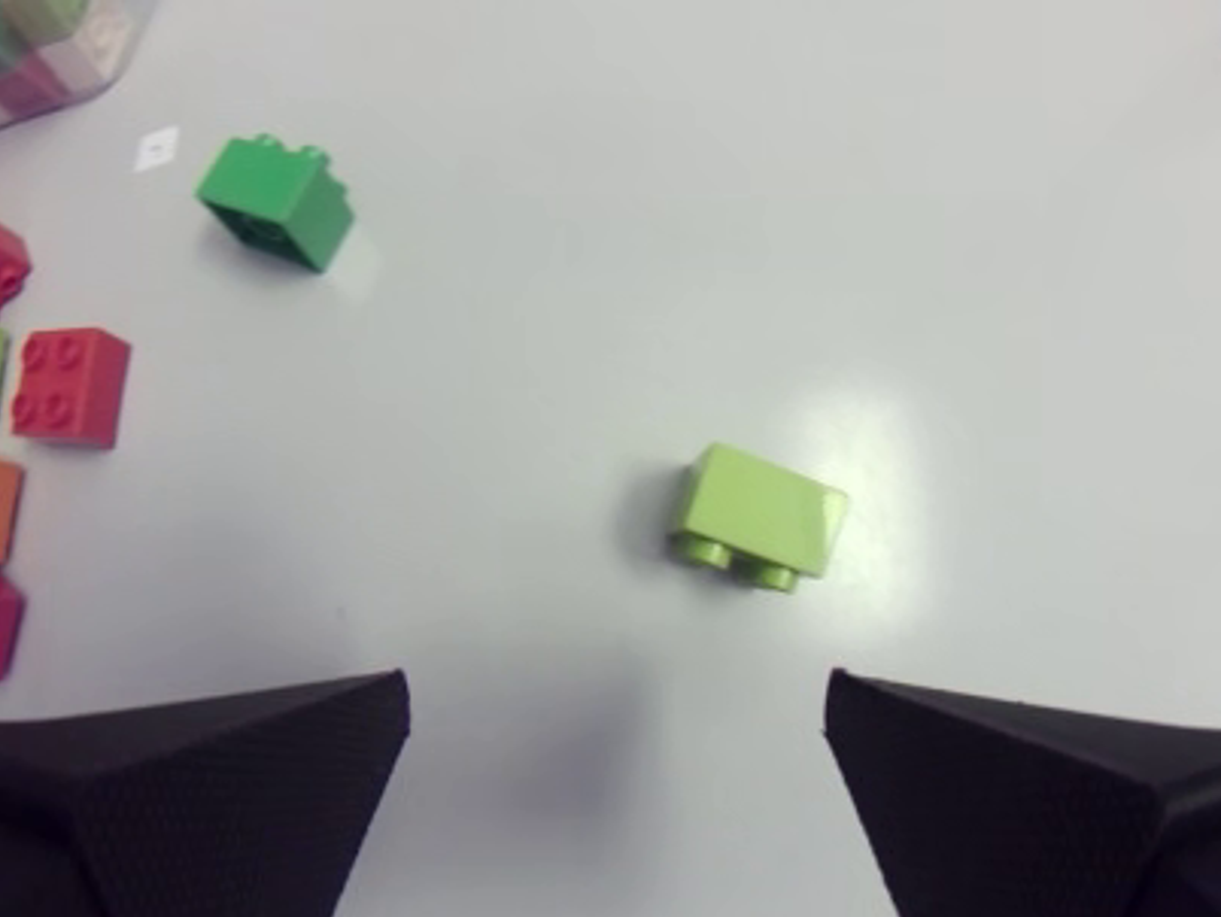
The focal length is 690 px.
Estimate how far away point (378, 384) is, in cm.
16.8
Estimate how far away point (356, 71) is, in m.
0.17
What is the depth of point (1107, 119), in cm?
19.6
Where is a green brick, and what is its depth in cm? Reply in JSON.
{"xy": [757, 520], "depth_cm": 13.9}
